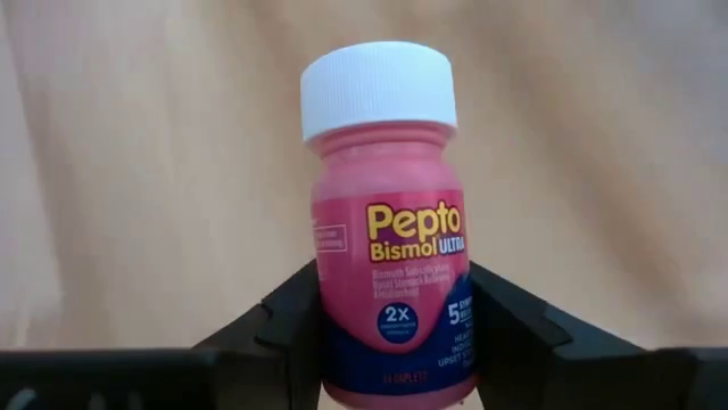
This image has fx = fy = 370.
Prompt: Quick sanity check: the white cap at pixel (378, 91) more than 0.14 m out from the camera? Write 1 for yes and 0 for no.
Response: 0

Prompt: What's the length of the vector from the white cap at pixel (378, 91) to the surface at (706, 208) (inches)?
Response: roughly 9.1 in

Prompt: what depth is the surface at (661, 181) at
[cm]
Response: roughly 20.8 cm

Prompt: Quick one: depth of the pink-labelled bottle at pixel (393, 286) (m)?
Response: roughly 0.074 m

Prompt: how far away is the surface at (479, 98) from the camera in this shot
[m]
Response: roughly 0.211 m

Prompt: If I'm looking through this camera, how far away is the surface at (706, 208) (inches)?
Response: roughly 8.1 in

